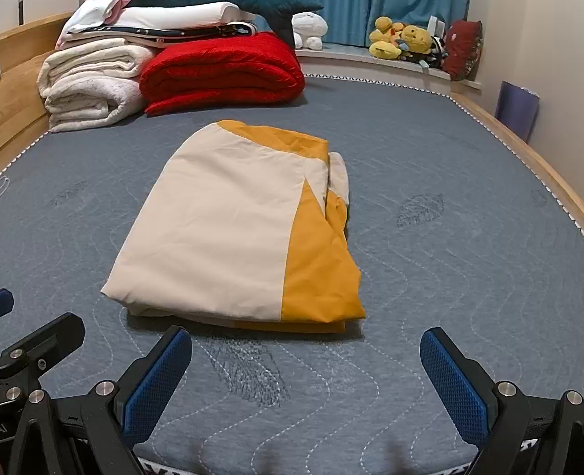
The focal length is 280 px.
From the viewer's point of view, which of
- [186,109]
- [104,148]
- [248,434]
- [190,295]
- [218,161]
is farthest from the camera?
[186,109]

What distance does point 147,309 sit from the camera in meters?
0.283

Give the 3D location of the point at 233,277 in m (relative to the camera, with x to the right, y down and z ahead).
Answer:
(-0.062, 0.041, 0.291)

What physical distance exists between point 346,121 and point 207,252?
0.661 m

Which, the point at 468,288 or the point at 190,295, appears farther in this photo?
the point at 468,288

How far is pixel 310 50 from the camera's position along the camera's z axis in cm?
116.0

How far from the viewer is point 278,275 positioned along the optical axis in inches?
11.64

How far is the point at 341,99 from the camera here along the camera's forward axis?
0.966 m

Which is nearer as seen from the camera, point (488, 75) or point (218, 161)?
point (218, 161)

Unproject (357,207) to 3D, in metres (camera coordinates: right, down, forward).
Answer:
(0.116, -0.053, 0.487)

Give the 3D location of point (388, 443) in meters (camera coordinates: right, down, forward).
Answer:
(0.095, 0.205, 0.213)

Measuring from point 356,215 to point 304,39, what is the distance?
117.8 centimetres

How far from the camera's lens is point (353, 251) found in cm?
40.7

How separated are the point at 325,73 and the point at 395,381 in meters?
1.364

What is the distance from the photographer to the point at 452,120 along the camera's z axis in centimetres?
92.3

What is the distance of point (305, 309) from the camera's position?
27.6 centimetres

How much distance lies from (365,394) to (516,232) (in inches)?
19.07

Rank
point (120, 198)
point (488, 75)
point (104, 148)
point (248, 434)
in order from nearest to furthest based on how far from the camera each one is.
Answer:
point (248, 434)
point (120, 198)
point (104, 148)
point (488, 75)

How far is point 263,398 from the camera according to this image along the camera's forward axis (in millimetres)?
252

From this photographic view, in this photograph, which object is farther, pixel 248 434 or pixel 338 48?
pixel 338 48

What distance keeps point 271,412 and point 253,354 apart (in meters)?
0.069

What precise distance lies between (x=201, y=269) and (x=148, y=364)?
0.216m

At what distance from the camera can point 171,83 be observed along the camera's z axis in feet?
2.575
